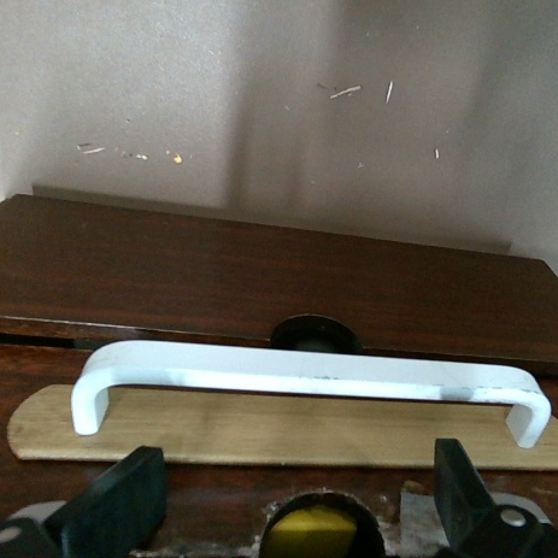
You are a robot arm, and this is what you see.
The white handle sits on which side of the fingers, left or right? left
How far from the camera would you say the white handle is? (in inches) approx. 5.3 inches
